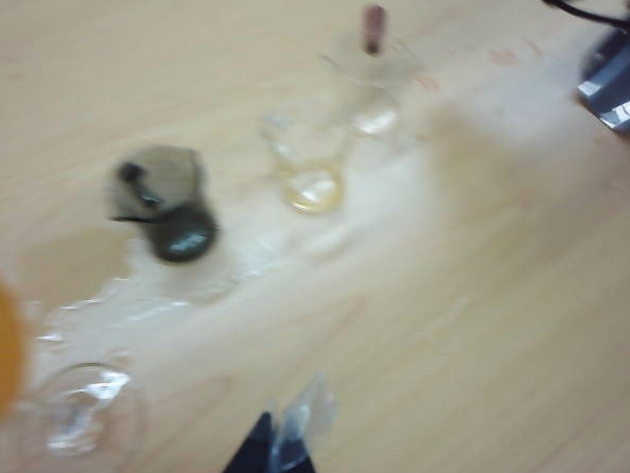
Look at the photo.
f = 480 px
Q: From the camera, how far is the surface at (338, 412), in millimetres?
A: Somewhere near 291 millimetres.
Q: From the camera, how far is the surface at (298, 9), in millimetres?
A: Somewhere near 484 millimetres.
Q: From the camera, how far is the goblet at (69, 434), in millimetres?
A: Somewhere near 284 millimetres.
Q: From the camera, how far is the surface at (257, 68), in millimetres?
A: Somewhere near 442 millimetres.
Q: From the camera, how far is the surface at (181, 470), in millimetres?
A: Somewhere near 277 millimetres.
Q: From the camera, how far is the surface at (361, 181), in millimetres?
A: Somewhere near 377 millimetres.
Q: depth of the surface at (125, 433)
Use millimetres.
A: It's about 286 millimetres away.
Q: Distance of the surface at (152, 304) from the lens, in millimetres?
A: It's 327 millimetres away.
